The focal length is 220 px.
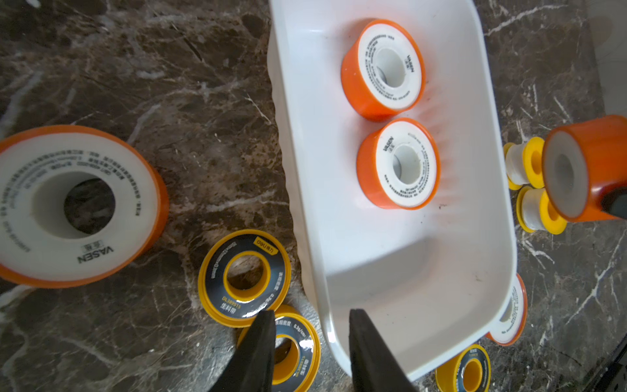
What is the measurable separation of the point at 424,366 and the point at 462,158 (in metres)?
0.150

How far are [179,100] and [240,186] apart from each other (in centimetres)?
6.5

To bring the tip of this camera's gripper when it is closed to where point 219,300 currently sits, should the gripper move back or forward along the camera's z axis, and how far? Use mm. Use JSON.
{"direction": "forward", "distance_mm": 38}

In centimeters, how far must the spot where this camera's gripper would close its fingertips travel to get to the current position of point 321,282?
1.6

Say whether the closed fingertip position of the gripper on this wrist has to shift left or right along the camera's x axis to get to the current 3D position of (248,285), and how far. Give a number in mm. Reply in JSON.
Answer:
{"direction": "left", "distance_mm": 44}

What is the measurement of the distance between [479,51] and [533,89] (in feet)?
0.805

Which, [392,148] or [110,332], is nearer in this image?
[110,332]

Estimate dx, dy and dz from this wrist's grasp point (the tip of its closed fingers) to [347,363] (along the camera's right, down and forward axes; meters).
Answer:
(0.018, 0.026, 0.012)

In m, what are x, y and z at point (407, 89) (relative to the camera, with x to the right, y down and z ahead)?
(0.082, -0.085, 0.187)

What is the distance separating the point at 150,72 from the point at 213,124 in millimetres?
46

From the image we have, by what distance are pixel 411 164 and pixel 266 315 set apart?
0.163 m

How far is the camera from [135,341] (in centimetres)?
13.0

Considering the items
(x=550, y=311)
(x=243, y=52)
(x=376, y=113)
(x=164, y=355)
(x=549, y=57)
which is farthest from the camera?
(x=549, y=57)

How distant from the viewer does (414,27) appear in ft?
0.620

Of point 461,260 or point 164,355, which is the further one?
point 461,260

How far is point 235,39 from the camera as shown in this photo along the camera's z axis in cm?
16.1

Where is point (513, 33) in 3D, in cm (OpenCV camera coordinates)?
(28.0, -21.0, 30.4)

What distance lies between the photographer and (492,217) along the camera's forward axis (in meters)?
0.176

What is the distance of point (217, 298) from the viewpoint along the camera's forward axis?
133mm

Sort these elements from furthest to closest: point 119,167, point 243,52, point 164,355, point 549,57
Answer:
point 549,57, point 243,52, point 164,355, point 119,167

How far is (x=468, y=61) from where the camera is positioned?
174mm

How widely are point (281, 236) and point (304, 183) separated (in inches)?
2.77

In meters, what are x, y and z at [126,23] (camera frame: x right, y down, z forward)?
(-0.115, -0.101, 0.137)

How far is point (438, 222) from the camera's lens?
208mm

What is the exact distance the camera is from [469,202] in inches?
7.38

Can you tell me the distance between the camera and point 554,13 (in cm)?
35.1
